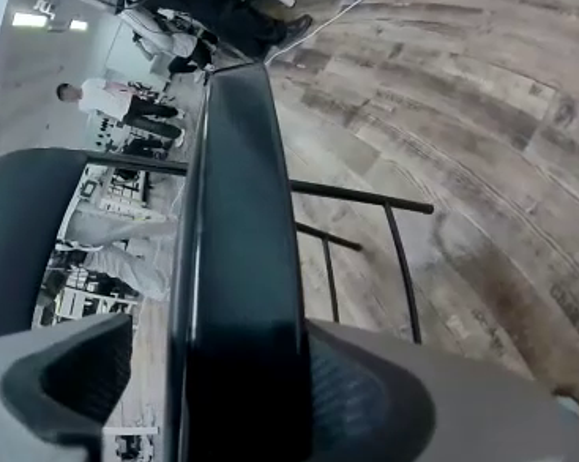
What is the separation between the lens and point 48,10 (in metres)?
1.499

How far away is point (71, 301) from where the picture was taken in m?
1.759

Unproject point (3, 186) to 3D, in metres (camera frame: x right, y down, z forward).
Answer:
(-0.380, -0.050, 0.165)

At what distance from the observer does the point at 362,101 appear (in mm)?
861

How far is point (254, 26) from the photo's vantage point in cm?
127.8

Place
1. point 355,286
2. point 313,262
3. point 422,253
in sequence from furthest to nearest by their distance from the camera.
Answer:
point 313,262, point 355,286, point 422,253

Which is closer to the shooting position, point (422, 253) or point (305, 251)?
point (422, 253)

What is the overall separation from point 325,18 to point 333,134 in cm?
81.1

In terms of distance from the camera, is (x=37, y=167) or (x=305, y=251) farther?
(x=305, y=251)

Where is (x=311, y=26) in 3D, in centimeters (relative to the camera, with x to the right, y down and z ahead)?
(22.0, -120.3, 116.5)

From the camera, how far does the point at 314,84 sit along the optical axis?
42.17 inches

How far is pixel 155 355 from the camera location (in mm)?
1797

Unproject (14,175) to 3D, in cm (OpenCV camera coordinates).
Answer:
(-37.2, -6.8, 17.7)

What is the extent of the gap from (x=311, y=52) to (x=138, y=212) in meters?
2.359

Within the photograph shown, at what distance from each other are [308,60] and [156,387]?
8.636 ft

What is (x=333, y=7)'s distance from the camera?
3.419 feet

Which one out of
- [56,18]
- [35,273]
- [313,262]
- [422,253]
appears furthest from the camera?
[56,18]

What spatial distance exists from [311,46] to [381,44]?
494 millimetres

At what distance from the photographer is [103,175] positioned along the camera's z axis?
2358mm

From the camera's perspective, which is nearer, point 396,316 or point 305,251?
point 396,316

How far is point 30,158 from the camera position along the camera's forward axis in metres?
0.196

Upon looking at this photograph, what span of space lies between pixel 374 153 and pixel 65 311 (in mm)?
2850

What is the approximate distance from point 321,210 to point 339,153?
0.227 m
